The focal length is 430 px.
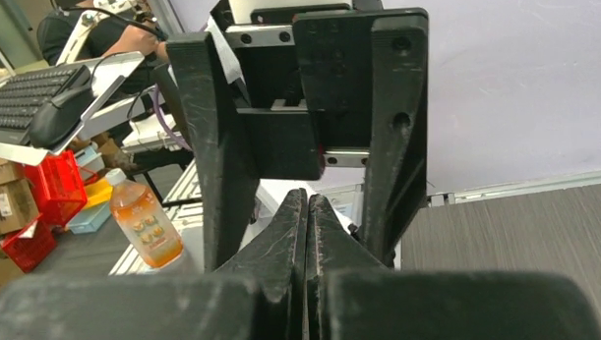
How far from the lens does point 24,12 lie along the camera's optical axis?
3.873 metres

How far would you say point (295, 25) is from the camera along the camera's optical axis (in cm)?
18.3

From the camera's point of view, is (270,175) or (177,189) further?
(177,189)

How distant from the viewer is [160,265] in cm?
81.9

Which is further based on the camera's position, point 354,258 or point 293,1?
point 293,1

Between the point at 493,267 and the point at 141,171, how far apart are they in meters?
1.408

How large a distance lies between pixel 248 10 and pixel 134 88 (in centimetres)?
54.9

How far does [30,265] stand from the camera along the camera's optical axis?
2.569 meters

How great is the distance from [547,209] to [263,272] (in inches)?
26.32

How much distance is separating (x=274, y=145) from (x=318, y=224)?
0.124 m

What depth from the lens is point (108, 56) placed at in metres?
0.601

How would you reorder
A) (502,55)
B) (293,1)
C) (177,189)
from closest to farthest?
(293,1) → (502,55) → (177,189)

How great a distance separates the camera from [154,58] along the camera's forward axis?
2.000ft

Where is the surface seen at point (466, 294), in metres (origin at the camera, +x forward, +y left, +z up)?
(0.034, -0.013, -0.010)

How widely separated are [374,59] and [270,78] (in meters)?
0.066

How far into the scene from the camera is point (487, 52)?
639mm

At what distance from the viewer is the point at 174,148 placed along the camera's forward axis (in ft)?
4.468

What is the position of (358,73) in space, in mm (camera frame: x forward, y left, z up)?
(191, -27, 44)

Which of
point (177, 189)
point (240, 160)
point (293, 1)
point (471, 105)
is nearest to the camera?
point (293, 1)

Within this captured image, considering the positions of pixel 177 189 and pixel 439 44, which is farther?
pixel 177 189

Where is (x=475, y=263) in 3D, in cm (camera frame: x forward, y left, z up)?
(59.5, -24.7, -13.2)

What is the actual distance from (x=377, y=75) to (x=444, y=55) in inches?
21.26

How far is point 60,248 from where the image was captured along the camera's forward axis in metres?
2.696
